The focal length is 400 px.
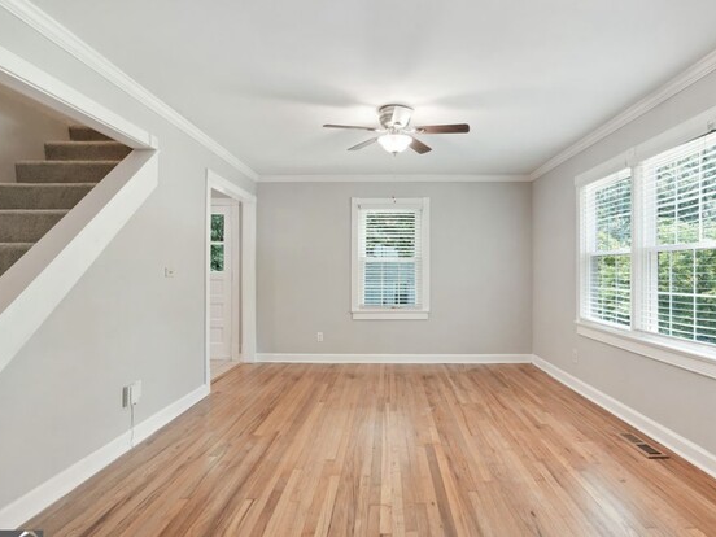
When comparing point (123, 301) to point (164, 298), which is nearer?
point (123, 301)

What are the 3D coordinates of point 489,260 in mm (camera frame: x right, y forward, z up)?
(1824, 5431, 116)

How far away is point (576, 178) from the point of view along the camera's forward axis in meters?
4.10

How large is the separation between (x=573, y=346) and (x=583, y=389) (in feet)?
1.54

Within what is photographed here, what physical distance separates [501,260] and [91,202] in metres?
4.61

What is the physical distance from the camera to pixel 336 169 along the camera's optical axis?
17.2ft

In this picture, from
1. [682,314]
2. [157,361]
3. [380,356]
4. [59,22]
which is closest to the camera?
[59,22]

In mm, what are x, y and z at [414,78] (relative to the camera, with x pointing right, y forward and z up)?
(390, 2718, 1295)

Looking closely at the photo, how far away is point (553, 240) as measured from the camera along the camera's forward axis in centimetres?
474

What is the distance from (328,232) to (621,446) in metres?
4.03

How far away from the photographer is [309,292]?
5.59 m

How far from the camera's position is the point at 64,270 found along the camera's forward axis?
2319 millimetres

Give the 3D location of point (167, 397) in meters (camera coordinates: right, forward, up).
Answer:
(-1.58, 3.46, -1.08)

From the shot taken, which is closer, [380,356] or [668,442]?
[668,442]

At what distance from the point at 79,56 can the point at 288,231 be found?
10.9ft

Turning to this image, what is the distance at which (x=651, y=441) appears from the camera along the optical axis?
2.80 meters

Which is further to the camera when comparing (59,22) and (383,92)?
(383,92)

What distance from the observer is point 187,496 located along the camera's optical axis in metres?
2.29

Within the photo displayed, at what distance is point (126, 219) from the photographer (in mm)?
2861

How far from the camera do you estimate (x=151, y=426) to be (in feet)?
10.5

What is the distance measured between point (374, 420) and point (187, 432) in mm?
1466

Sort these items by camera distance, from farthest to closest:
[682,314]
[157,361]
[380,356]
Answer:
[380,356], [157,361], [682,314]

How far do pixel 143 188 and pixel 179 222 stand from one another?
0.62m
